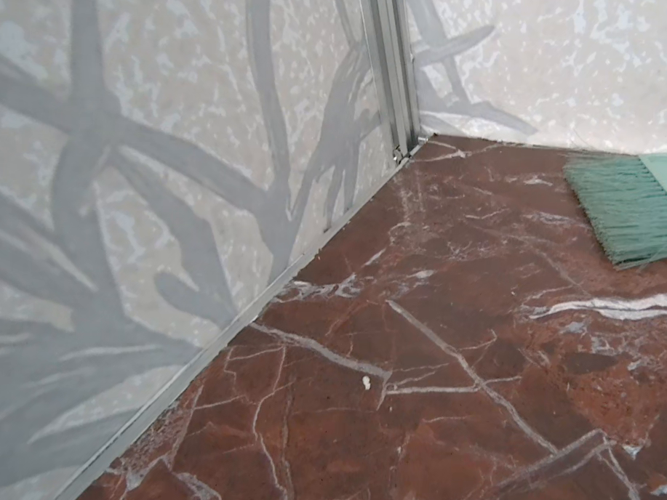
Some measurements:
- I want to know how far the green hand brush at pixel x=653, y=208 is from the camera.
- ~309 mm
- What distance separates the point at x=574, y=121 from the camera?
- ~439 mm
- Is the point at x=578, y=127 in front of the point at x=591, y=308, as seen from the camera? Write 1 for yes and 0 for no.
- 0
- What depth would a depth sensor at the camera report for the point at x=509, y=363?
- ~254 mm
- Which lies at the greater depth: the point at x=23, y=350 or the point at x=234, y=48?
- the point at x=234, y=48
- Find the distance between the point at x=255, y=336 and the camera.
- ~329 mm
